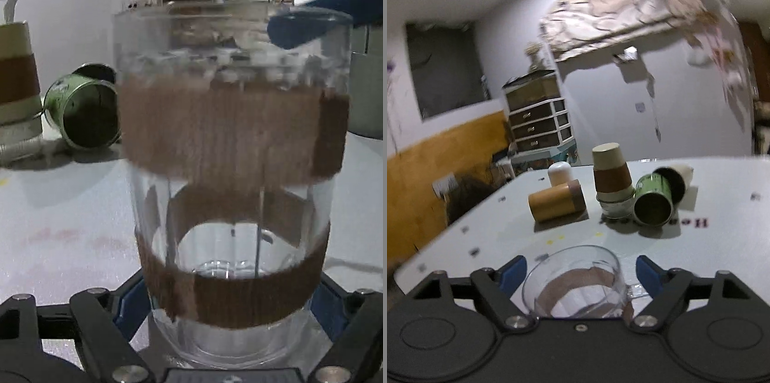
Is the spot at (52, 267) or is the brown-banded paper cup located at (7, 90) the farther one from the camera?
the brown-banded paper cup located at (7, 90)

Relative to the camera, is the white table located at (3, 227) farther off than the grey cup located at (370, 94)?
no

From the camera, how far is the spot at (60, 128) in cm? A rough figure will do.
32 cm

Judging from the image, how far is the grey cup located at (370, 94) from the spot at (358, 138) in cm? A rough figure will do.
6 cm

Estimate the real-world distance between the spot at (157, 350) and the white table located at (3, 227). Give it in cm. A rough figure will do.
15 cm

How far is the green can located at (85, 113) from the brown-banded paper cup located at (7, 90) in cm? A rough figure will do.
9 cm

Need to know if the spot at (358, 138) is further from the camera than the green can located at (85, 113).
yes

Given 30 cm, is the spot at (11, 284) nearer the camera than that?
yes

